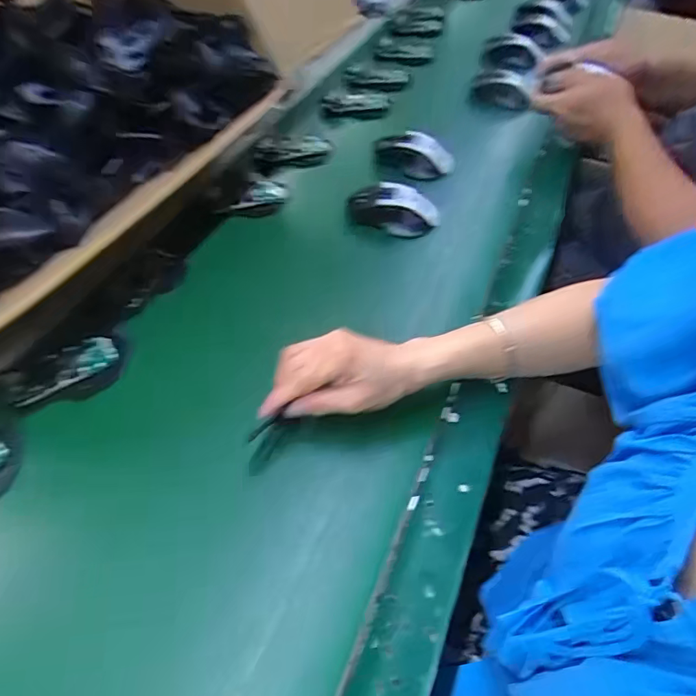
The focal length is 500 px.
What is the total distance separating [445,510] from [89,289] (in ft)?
1.34

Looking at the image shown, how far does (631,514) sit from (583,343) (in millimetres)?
181

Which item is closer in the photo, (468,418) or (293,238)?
(468,418)

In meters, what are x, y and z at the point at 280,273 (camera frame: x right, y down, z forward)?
(-0.081, -0.091, 0.608)

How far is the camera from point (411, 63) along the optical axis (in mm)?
1020

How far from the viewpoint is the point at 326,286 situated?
2.084 feet

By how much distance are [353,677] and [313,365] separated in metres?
0.21

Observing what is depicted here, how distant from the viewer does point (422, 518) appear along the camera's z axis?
15.67 inches

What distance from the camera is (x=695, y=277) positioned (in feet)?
1.14

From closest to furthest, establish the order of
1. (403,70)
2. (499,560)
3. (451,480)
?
1. (451,480)
2. (499,560)
3. (403,70)

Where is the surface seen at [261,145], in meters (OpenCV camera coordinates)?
(-0.126, -0.295, 0.729)

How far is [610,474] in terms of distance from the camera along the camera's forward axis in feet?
1.02

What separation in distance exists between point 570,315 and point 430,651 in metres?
0.29

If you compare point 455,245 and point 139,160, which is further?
point 455,245

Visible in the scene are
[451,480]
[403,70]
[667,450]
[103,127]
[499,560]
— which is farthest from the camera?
[403,70]

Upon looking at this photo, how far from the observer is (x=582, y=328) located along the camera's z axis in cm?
42.5

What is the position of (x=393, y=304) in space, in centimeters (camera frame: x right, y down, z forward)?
(6.1, -5.9, 67.1)

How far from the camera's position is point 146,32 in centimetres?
54.6

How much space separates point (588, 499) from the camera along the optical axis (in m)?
0.32

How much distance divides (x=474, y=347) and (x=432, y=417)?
0.09 m

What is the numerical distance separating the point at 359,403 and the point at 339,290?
267 millimetres

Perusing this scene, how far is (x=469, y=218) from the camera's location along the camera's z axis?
2.170 ft
